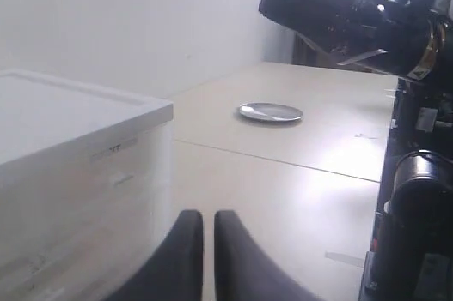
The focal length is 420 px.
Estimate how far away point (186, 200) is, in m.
0.729
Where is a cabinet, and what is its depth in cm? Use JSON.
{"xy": [32, 153], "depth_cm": 33.1}
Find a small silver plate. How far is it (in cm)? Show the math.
Location: (269, 111)
Endpoints: (237, 111), (301, 115)
Size in the image = √((301 − 237)² + (115 − 111)²) = 64 px
Physical size ≈ 18.2 cm
Depth = focal length × physical size / size in the image = 420 × 18.2 / 64 = 119.4 cm
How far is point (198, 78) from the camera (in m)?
1.426
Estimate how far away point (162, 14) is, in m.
1.141
